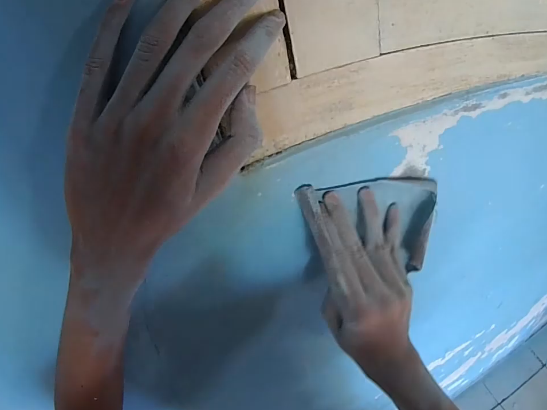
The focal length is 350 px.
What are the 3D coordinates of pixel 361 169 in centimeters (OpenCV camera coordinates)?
(6.6, -2.7, 26.1)

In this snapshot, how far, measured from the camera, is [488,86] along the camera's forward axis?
25.4cm

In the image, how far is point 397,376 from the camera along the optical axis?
264 mm

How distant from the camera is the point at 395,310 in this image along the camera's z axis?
23.8 centimetres

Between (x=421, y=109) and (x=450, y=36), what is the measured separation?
0.064 metres

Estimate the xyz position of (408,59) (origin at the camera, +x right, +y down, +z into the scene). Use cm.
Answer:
(8.7, -10.5, 21.8)

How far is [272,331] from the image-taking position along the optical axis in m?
0.342

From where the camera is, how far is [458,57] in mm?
229

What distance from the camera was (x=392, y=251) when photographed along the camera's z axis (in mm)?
283

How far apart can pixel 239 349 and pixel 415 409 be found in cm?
18.5

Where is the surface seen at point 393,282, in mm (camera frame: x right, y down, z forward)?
(90, 59, 251)

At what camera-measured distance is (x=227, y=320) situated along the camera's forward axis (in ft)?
1.001

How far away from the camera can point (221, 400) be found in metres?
0.393

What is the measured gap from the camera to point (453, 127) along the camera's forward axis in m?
0.269
